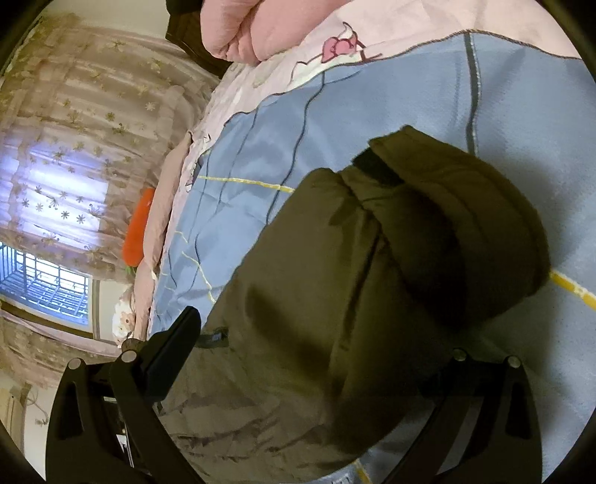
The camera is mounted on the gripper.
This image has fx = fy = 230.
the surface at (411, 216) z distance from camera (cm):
9
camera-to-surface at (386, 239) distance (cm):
10
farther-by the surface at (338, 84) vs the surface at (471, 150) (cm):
10
